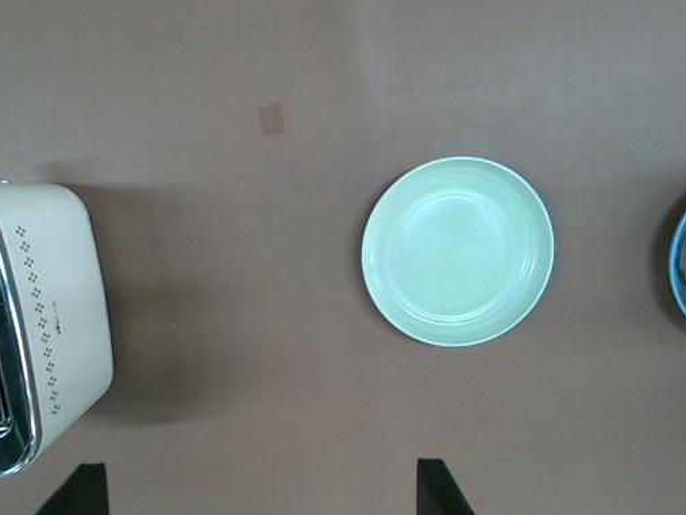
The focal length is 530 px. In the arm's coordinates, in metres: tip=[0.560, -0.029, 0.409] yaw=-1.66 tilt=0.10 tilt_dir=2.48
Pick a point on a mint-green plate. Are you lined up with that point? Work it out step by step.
Mint-green plate: pixel (458, 253)
Spot straight below the gripper: (310, 265)
Offset right in the image ~ 0.158 m
Offset up in the image ~ 0.011 m
Image right, in the arm's axes = (cos(yaw), sin(yaw)) = (cos(-1.66), sin(-1.66)) = (-0.089, -0.996)
Image up, in the arm's axes = (-sin(yaw), cos(yaw)) = (0.996, -0.089)
Move = offset right * image right + offset up * image up = 0.158 * (-0.089, -0.996) + 0.011 * (0.996, -0.089) = (-0.003, -0.158) m
Target = tip + move = (0.560, -0.029) + (-0.003, -0.158) = (0.557, -0.187) m
Length of the move = sqrt((-0.003)**2 + (-0.158)**2) = 0.158 m
Lined up (within 0.02 m)? 0.158 >= 0.02, so no
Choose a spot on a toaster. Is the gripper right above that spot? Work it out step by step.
Toaster: pixel (58, 310)
Spot straight below the gripper: (310, 265)
Offset right in the image ~ -0.224 m
Offset up in the image ~ -0.019 m
Image right, in the arm's axes = (cos(yaw), sin(yaw)) = (cos(-1.66), sin(-1.66)) = (-0.089, -0.996)
Image up, in the arm's axes = (-sin(yaw), cos(yaw)) = (0.996, -0.089)
Move = offset right * image right + offset up * image up = -0.224 * (-0.089, -0.996) + (-0.019) * (0.996, -0.089) = (0.001, 0.225) m
Target = tip + move = (0.560, -0.029) + (0.001, 0.225) = (0.561, 0.196) m
Length of the move = sqrt(0.001**2 + 0.225**2) = 0.225 m
Lined up (within 0.02 m)? 0.225 >= 0.02, so no
